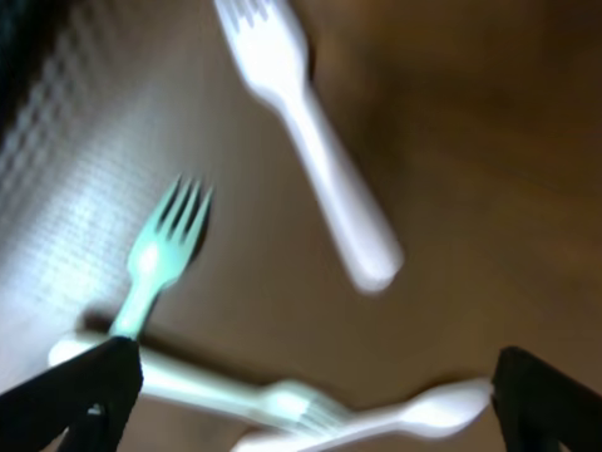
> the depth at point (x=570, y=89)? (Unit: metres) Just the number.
0.185
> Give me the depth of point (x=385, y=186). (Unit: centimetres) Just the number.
19.8
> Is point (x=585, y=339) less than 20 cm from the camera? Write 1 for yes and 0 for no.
0
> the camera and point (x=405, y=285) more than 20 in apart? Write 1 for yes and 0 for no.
0
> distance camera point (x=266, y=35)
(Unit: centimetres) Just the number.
17.1
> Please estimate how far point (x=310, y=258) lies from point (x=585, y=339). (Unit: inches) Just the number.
6.9
